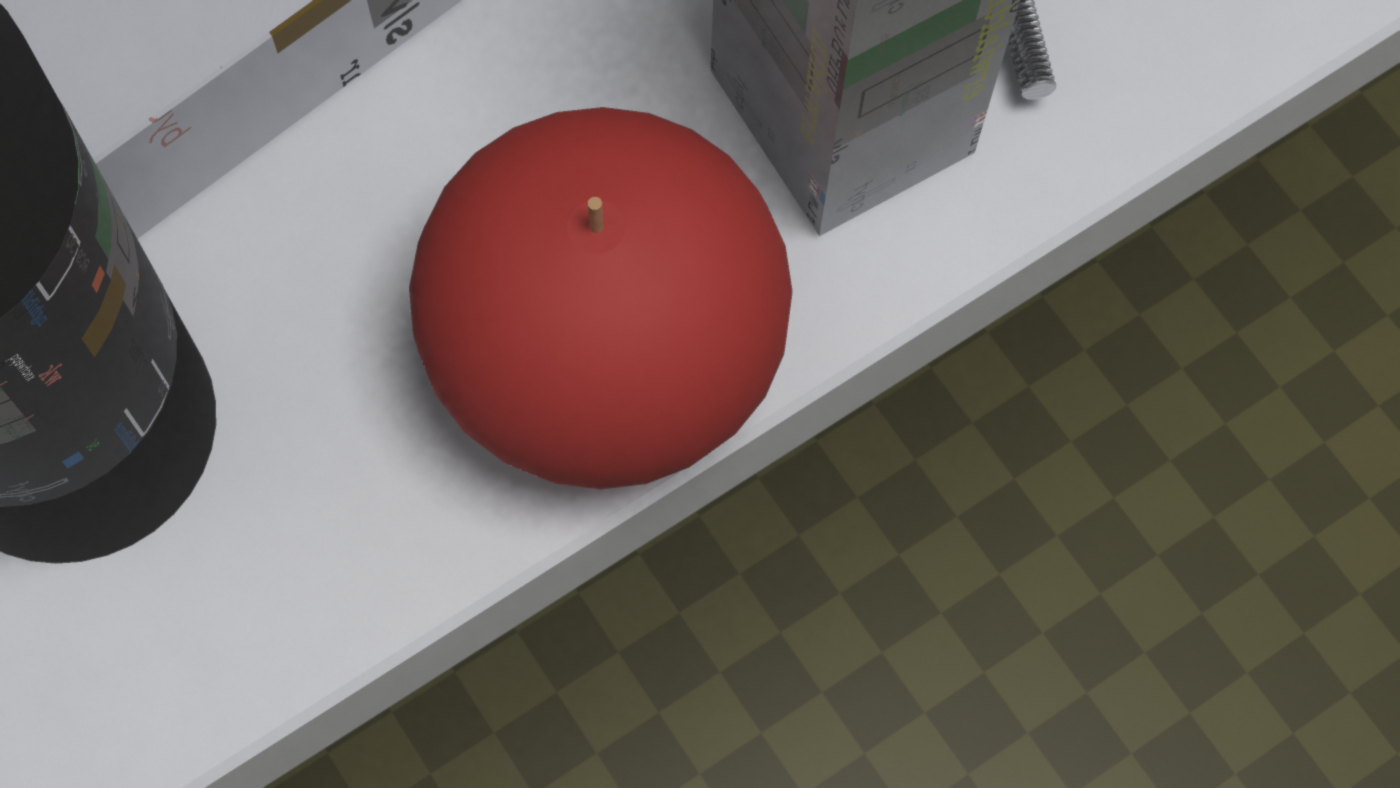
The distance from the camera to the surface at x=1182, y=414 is one hundred eleven centimetres.
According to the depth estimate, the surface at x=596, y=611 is one hundred seven centimetres from the camera.
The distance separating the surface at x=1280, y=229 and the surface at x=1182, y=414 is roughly twelve centimetres.
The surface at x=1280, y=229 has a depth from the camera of one hundred fifteen centimetres.
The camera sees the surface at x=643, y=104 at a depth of forty-nine centimetres.
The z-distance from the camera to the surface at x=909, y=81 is forty-three centimetres.
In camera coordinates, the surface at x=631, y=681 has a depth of one hundred six centimetres.
